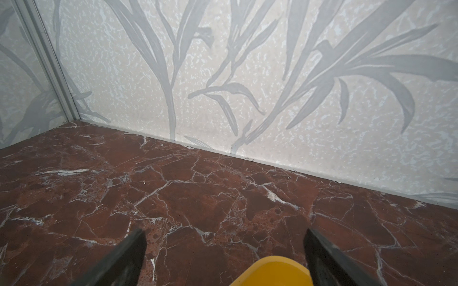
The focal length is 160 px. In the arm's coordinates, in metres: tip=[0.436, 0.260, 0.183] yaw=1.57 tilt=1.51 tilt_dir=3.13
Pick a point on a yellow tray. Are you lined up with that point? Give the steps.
Yellow tray: at (272, 272)
Where the gripper would land if lowered straight down: below the picture
Offset right in the picture: about 0.066 m
Offset up in the picture: about 0.038 m
Picture right, in the arm's axes = (cos(yaw), sin(yaw)) = (cos(1.57), sin(1.57)) = (0.001, 1.000)
Picture up, in the arm's axes = (-sin(yaw), cos(yaw)) = (-1.000, 0.001)
Move = offset right * picture right + offset up * picture up = 0.066 * (0.001, 1.000) + 0.038 * (-1.000, 0.001) = (-0.038, 0.066) m
New position = tip + move = (0.436, 0.260) + (-0.038, 0.066) = (0.398, 0.326) m
Length of the move = sqrt((-0.038)^2 + 0.066^2) = 0.076 m
Lined up (within 0.02 m)? 0.076 >= 0.02, so no
